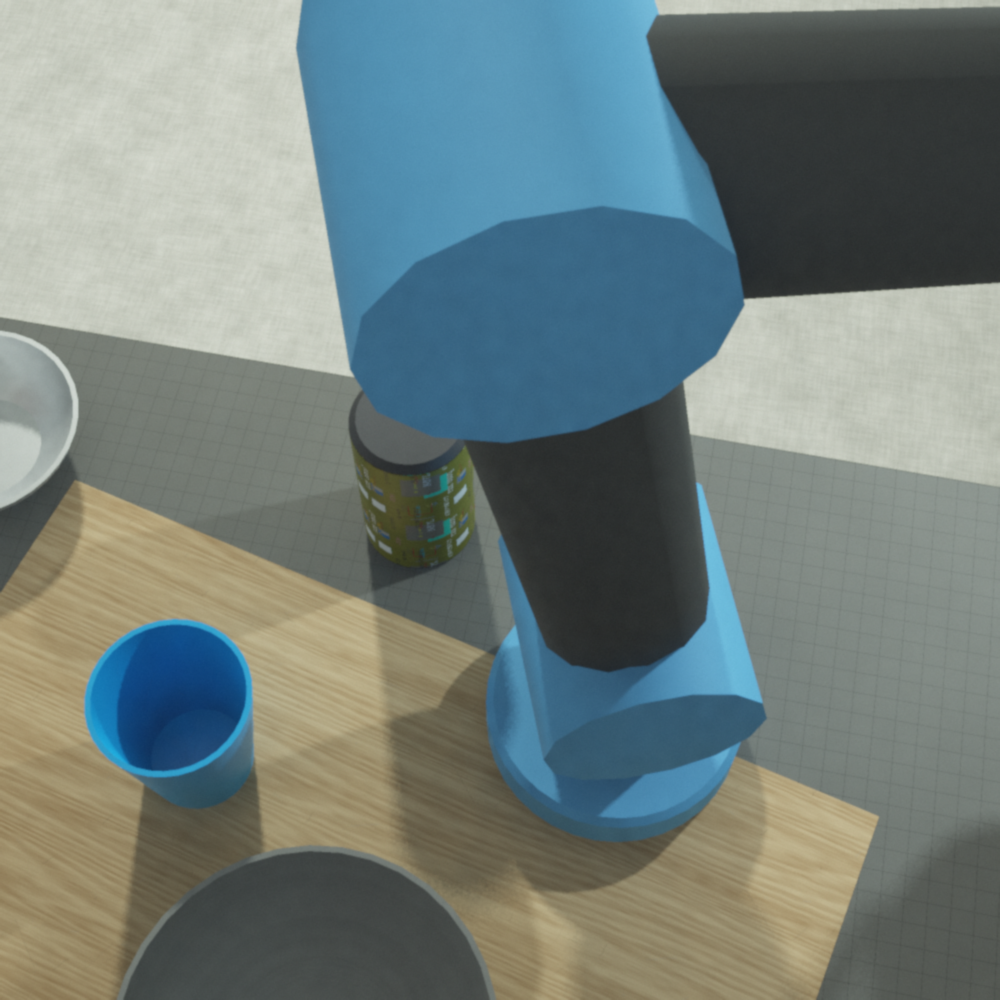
[request] Estimate depth: the cup located at (175, 711).
A: 874 mm
B: 1903 mm
C: 401 mm
[reply] A: 874 mm
[request] Less than 2000 mm between the lens and the can located at (411, 488)?
A: Yes
B: No
[reply] A: Yes
[request] Tell me the distance from the camera to pixel (24, 378).
A: 972 mm
B: 1864 mm
C: 6856 mm
D: 3575 mm
[reply] A: 972 mm
[request] If I'm looking through this camera, how far away is pixel (26, 476)?
A: 4238 mm
B: 2006 mm
C: 950 mm
[reply] C: 950 mm
[request] Quick one: how much further out is pixel (56, 313) than pixel (261, 512)?
A: 705 mm
B: 1180 mm
[reply] B: 1180 mm
[request] Say the depth of pixel (148, 662).
A: 1721 mm
B: 827 mm
C: 2483 mm
D: 1193 mm
[reply] B: 827 mm
